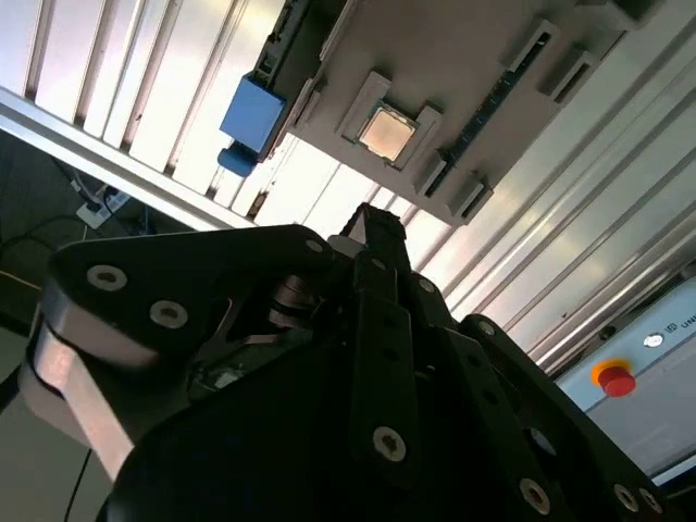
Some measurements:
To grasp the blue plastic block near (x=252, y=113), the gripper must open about 2.0 cm.
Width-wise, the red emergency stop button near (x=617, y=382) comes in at 2.9 cm.
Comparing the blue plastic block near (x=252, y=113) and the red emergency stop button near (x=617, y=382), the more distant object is the red emergency stop button.
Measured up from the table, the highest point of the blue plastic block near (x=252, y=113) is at 16.0 cm.
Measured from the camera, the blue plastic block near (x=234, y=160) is 19.6 cm away.
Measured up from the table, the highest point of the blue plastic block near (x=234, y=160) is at 16.3 cm.
